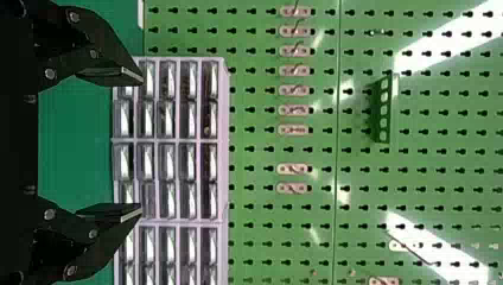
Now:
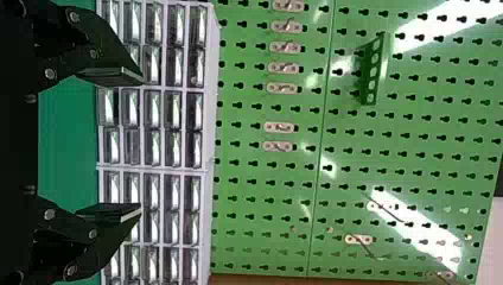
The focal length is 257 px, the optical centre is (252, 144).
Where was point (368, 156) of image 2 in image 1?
[385, 193]
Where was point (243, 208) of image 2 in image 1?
[260, 253]
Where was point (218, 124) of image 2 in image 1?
[231, 168]
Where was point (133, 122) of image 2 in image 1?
[148, 176]
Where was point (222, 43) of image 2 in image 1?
[232, 89]
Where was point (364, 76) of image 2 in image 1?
[374, 114]
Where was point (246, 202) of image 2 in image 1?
[262, 247]
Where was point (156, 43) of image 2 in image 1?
[169, 98]
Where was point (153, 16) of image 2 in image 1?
[167, 72]
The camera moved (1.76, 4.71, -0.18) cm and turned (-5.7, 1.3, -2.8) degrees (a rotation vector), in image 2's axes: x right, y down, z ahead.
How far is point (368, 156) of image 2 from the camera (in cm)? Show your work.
In image 1: (385, 193)
Lens distortion: small
Corrected for the turn = (385, 193) rotated by (5.7, -1.3, 2.8) degrees = (374, 173)
Parallax in y = 173 - 156 = 17 px
Pixels from centre = 173 - 144 = 29 px
Depth = (focal length · move down - pixels from centre · move ahead) / parallax = (257 · 4.71 - 29 · (-0.18)) / 17 = (1210.47 - (-5.22)) / 17 = 1215.69 / 17 = 71.5 cm
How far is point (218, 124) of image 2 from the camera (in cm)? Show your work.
In image 1: (231, 168)
Lens distortion: small
Corrected for the turn = (231, 168) rotated by (5.7, -1.3, 2.8) degrees = (225, 141)
Parallax in y = 141 - 124 = 17 px
Pixels from centre = 141 - 144 = -3 px
Depth = (focal length · move down - pixels from centre · move ahead) / parallax = (257 · 4.71 - (-3) · (-0.18)) / 17 = (1210.47 - 0.54) / 17 = 1209.93 / 17 = 71.2 cm
